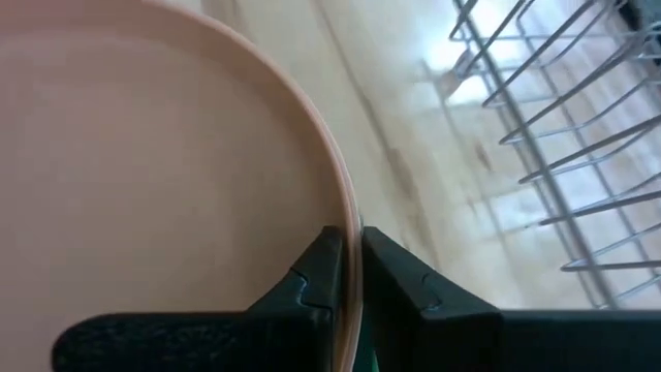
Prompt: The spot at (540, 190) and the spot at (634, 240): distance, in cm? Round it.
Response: 8 centimeters

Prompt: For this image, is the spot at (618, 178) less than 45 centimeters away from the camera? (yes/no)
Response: yes

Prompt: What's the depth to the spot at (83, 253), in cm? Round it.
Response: 12 centimeters

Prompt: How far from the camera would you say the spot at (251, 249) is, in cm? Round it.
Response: 12 centimeters

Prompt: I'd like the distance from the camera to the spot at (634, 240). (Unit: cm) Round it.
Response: 24 centimeters

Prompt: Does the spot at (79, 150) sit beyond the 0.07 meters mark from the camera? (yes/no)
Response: yes

